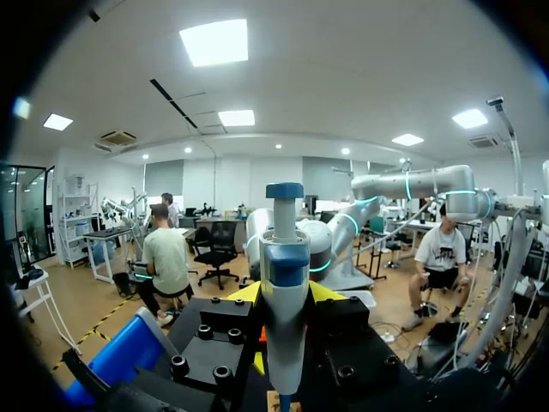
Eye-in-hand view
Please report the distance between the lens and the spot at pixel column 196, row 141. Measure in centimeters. 345.3
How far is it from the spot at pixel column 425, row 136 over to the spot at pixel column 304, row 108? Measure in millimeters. 2793
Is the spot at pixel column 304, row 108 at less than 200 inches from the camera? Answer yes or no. yes
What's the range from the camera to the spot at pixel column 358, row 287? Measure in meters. 2.203
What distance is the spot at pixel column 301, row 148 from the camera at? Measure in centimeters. 452.3
